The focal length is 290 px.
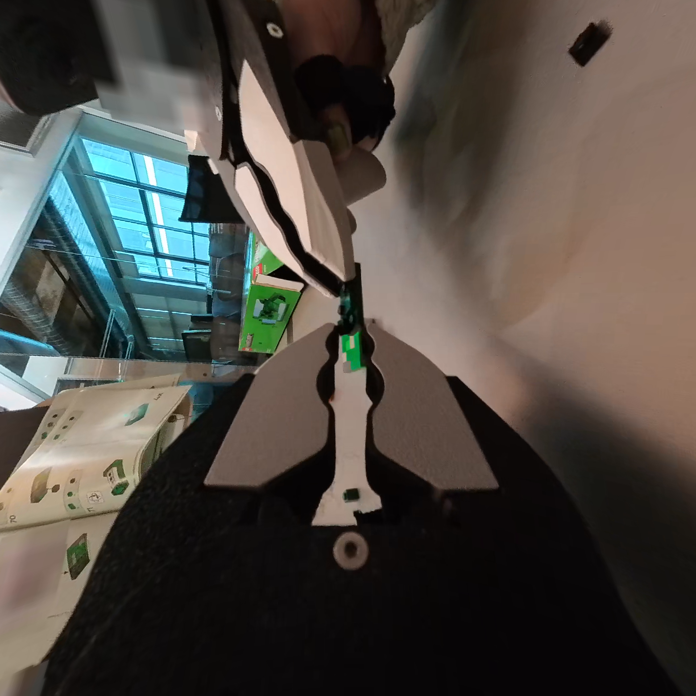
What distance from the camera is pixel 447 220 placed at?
0.16 meters

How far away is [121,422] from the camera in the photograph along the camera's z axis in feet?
1.31

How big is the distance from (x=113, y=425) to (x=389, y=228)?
44.1 cm

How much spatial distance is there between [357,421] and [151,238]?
596.7 cm

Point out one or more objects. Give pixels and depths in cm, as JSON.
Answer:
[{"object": "assembly", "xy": [352, 301], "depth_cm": 13.4}, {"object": "instruction booklet", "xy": [86, 452], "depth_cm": 36.5}]

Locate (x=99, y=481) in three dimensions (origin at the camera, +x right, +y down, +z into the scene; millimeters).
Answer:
(-286, 154, 336)

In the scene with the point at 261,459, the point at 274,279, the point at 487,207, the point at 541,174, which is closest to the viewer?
the point at 261,459

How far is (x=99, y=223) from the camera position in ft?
13.88

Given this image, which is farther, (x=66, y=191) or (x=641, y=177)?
(x=66, y=191)

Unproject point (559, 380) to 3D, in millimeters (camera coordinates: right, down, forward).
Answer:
(71, 11, 98)

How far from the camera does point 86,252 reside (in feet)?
13.38

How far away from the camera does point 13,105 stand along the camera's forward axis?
11.9 cm

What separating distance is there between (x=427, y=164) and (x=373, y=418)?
16.7 centimetres

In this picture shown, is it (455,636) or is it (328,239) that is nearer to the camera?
(455,636)

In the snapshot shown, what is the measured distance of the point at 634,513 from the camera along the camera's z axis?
0.08 meters

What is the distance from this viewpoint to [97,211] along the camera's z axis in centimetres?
414.3

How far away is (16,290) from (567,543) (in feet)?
15.31

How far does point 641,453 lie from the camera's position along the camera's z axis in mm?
78
